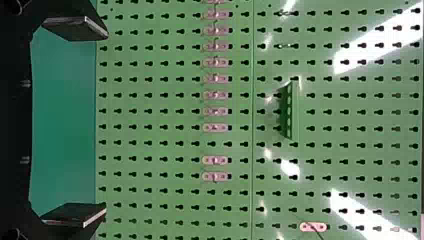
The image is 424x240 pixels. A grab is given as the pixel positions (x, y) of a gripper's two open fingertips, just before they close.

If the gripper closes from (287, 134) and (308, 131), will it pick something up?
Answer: No

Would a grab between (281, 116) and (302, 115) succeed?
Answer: Yes

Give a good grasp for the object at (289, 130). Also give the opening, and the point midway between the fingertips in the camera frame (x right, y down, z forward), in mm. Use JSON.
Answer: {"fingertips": [[281, 115], [302, 109]], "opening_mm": 58, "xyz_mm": [221, -27, 603]}

